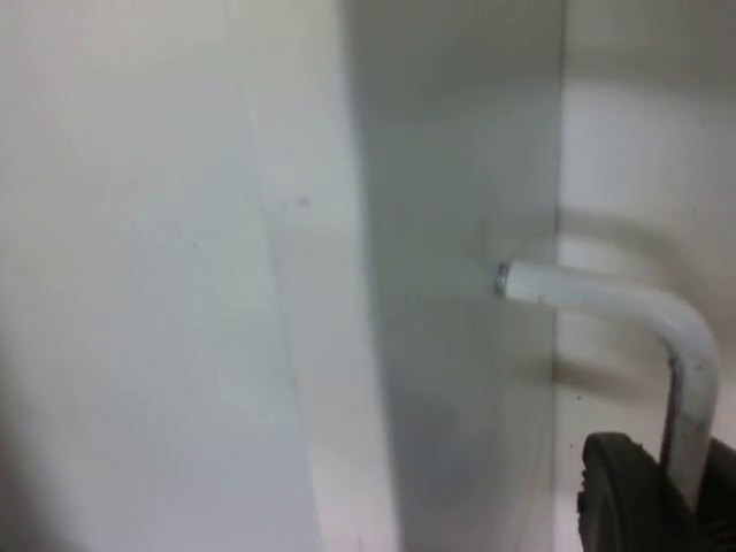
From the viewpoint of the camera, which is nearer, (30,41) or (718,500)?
(718,500)

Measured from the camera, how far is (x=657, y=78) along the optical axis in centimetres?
11.1

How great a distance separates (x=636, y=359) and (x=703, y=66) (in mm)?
56

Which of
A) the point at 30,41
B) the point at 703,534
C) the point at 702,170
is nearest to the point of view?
the point at 703,534

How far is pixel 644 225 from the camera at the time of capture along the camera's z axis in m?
0.122

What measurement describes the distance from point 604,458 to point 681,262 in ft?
0.123

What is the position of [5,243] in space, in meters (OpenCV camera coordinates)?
(-0.117, -0.015, 0.226)

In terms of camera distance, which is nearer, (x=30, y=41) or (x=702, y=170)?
(x=702, y=170)

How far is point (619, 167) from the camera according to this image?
12.0cm

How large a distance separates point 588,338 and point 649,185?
37mm

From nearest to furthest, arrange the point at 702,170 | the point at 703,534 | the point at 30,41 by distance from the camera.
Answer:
the point at 703,534 < the point at 702,170 < the point at 30,41

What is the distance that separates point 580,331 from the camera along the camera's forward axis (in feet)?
0.474

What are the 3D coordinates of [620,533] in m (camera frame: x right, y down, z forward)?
(0.031, 0.030, 0.088)

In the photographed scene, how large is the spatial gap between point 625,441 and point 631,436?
0.034m

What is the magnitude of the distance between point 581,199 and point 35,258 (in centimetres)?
17.6

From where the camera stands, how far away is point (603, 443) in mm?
112

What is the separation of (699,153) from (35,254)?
0.196 m

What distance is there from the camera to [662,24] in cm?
10.8

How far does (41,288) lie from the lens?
0.231m

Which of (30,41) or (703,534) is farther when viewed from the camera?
(30,41)

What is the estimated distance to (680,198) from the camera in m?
0.116

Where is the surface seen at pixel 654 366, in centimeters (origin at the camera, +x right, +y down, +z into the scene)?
(5.4, 1.5, 13.6)

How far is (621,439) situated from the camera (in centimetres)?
11.3
